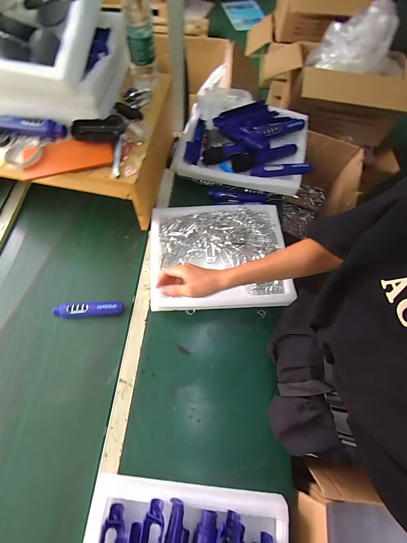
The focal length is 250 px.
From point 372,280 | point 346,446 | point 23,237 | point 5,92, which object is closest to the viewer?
point 372,280

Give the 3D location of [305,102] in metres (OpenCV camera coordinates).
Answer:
(0.460, -0.777, 1.157)

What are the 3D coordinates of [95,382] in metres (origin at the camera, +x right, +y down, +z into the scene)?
(-0.256, 0.258, 0.587)

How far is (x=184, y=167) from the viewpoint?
712mm

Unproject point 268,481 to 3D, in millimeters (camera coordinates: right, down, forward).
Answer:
(128, 424, 544)

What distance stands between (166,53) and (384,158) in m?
1.301

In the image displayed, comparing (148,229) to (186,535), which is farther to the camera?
(148,229)

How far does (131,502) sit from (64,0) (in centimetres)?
96.2

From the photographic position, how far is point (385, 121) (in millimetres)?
1400

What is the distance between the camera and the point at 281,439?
54.4 cm

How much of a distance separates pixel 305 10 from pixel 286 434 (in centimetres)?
228.9

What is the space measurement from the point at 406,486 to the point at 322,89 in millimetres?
1376

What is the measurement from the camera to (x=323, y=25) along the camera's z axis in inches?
70.86

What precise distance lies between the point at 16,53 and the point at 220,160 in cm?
50.1

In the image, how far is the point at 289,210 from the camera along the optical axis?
128.2cm

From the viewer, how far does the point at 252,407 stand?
1.927ft

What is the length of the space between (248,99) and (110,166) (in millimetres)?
517

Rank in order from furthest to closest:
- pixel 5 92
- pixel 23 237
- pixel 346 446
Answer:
pixel 23 237 > pixel 5 92 > pixel 346 446

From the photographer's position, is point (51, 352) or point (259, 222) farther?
point (259, 222)

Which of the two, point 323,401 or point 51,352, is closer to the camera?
point 323,401

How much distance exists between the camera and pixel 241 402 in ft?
1.938

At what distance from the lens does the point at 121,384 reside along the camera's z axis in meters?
0.574

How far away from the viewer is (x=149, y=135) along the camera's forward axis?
0.570 metres
